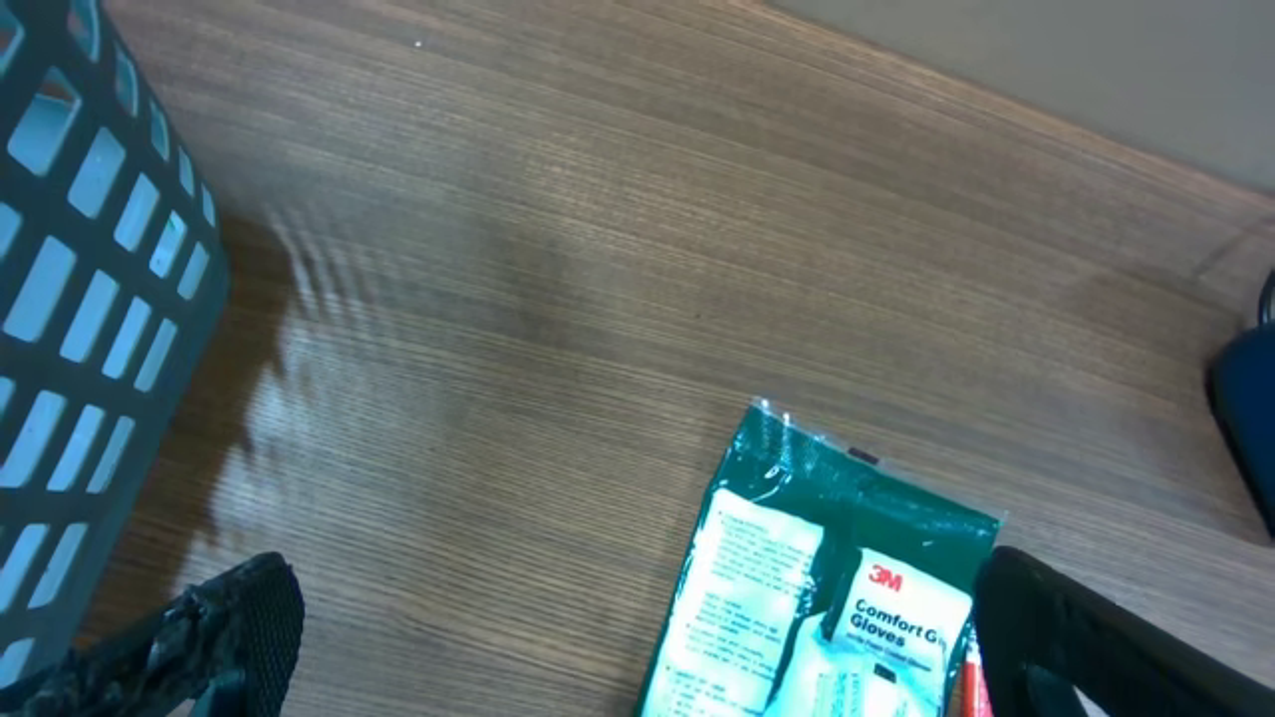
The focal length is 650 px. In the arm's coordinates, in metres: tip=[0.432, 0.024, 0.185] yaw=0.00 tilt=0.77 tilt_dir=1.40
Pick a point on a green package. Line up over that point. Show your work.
Green package: at (817, 624)
Going straight down, the gripper lands at: (561, 568)
Error right in the picture: about 0.111 m
Error up in the picture: about -0.022 m
Picture right, in the arm's axes = (cos(yaw), sin(yaw)) = (cos(0.00), sin(0.00)) = (1.000, 0.000)
Picture up, in the arm's axes = (-sin(yaw), cos(yaw)) = (0.000, 1.000)
Move = error right * picture right + error up * picture up = 0.111 * (1.000, 0.000) + (-0.022) * (0.000, 1.000) = (0.111, -0.022) m
Target = tip + move = (0.432, 0.024) + (0.111, -0.022) = (0.543, 0.002) m
Distance to move = sqrt(0.111^2 + (-0.022)^2) = 0.113 m
Lined up already (within 0.02 m)? 0.113 >= 0.02, so no
